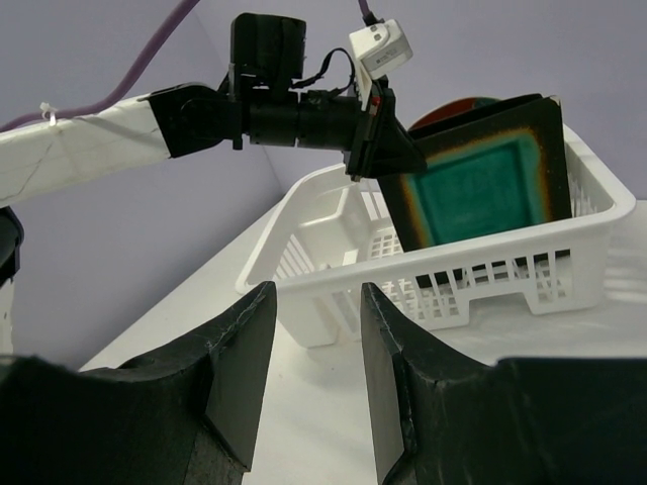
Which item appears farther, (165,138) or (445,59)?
(445,59)

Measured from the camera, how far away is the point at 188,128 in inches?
14.42

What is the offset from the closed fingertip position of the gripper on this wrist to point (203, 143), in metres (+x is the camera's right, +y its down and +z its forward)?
(-0.117, -0.110, 0.228)

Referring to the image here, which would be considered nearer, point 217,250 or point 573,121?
point 573,121

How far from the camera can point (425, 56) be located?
62.6 centimetres

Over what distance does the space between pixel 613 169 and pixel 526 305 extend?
25.9 centimetres

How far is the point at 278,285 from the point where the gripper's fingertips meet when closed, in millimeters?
316

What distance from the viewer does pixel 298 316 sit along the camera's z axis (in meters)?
0.510

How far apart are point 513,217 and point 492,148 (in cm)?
9.6

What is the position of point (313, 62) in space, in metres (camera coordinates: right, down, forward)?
(-0.036, -0.347, 0.772)

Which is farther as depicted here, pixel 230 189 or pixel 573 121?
pixel 230 189

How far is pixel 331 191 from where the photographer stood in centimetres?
68.7

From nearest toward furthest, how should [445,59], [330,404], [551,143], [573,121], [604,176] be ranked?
[604,176]
[551,143]
[330,404]
[573,121]
[445,59]

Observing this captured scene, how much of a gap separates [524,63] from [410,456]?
61.1 centimetres

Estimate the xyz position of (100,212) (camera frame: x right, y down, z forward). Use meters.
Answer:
(-0.470, -0.055, 0.798)

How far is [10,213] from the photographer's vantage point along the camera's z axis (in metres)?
0.393

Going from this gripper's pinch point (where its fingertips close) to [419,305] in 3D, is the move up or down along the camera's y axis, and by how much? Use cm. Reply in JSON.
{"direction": "down", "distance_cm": 5.9}

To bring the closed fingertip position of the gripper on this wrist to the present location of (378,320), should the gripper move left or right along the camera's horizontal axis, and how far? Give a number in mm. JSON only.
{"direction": "right", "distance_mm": 18}

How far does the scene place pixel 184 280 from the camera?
0.938 metres

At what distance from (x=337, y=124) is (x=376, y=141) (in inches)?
1.78

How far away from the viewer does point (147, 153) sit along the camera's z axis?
361mm

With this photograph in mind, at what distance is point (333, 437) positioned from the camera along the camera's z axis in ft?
1.413

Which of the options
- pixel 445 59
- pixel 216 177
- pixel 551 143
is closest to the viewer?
pixel 551 143

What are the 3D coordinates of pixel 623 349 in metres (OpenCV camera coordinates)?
(0.286, 0.108, 0.386)

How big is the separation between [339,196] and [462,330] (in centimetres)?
31.6

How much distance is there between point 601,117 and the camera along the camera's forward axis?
52.7 cm

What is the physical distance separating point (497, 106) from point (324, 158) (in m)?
0.526
